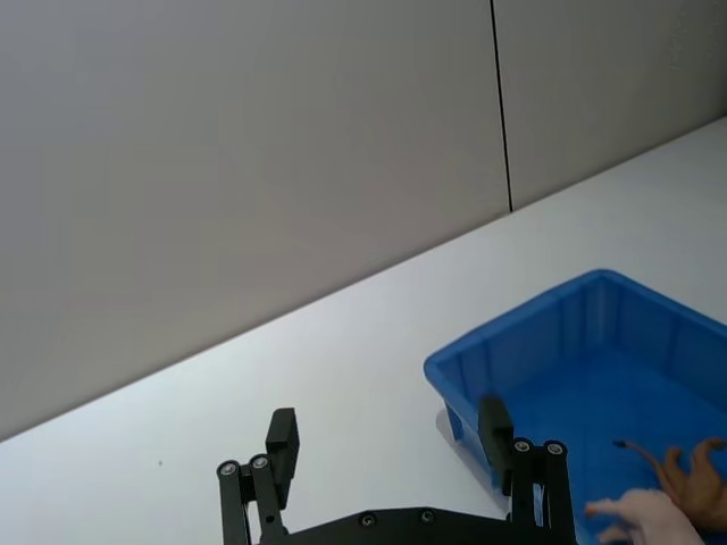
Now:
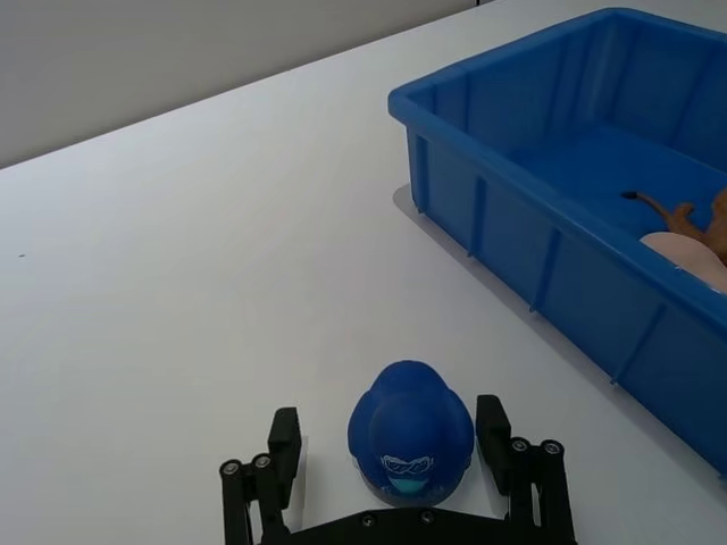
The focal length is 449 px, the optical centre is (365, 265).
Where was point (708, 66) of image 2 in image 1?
[678, 327]
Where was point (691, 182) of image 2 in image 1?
[685, 417]
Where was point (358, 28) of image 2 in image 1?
[409, 243]
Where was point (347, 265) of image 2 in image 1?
[397, 489]
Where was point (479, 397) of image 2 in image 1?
out of view
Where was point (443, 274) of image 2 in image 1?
[473, 502]
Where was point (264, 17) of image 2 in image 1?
[335, 248]
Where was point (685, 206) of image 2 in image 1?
[674, 449]
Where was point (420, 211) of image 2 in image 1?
[456, 438]
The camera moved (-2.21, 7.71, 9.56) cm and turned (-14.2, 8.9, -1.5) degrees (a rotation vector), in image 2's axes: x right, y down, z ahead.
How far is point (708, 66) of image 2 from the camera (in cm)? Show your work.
In image 1: (678, 327)
Lens distortion: small
With the camera's turn undone = (678, 327) rotated by (14.2, -8.9, 1.5) degrees = (582, 221)
Parallax in y = 221 − 66 = 155 px
Pixels from centre = 221 − 265 = -44 px
Depth = (focal length × move down − pixels from centre × move ahead) / parallax = (449 × 7.71 − (-44) × 9.56) / 155 = (3461.79 − (-420.64)) / 155 = 3882.43 / 155 = 25.0 cm
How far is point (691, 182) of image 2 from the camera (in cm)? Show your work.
In image 1: (685, 417)
Lens distortion: small
With the camera's turn undone = (685, 417) rotated by (14.2, -8.9, 1.5) degrees = (575, 299)
Parallax in y = 299 − 182 = 117 px
Pixels from centre = 299 − 265 = 34 px
Depth = (focal length × move down − pixels from centre × move ahead) / parallax = (449 × 7.71 − 34 × 9.56) / 117 = (3461.79 − 325.04) / 117 = 3136.75 / 117 = 26.8 cm
